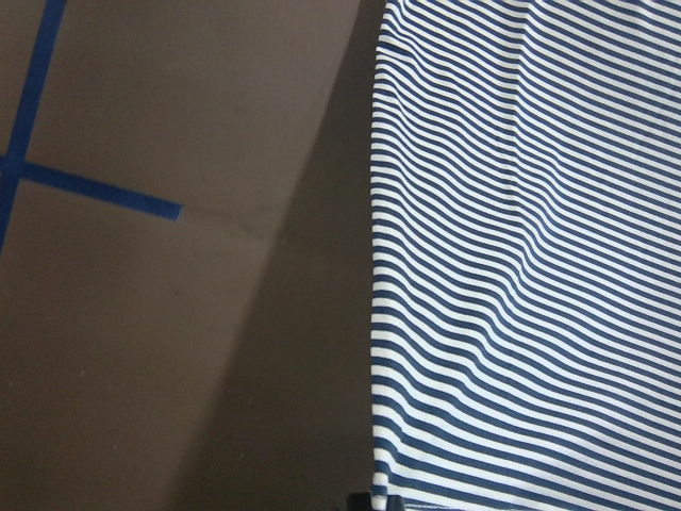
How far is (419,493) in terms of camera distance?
207 millimetres

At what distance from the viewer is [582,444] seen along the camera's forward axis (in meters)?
0.245

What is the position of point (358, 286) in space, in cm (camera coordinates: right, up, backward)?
(1.0, -1.6, -27.9)

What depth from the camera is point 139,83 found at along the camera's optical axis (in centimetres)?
26.7

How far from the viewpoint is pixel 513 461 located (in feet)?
0.759

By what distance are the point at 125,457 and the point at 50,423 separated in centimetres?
4.4

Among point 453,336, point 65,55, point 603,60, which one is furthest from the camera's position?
point 603,60

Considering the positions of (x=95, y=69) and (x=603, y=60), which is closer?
(x=95, y=69)

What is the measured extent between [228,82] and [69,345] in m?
0.167

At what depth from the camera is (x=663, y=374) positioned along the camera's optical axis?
0.868 feet

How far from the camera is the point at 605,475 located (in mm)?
242

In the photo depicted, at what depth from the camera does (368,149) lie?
0.276m

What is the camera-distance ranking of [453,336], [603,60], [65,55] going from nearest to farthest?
[453,336]
[65,55]
[603,60]

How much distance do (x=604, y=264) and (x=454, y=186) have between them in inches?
3.85

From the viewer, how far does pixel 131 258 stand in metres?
0.270

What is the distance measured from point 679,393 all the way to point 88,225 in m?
0.329

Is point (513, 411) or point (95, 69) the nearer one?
point (513, 411)

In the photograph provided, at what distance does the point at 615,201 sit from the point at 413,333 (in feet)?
0.513

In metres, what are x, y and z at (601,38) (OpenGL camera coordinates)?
(0.156, 0.131, -0.295)

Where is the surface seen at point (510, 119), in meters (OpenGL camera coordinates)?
(0.095, 0.078, -0.279)

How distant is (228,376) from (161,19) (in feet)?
0.647

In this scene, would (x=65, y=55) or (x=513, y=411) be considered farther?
(x=65, y=55)

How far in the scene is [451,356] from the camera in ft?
0.748
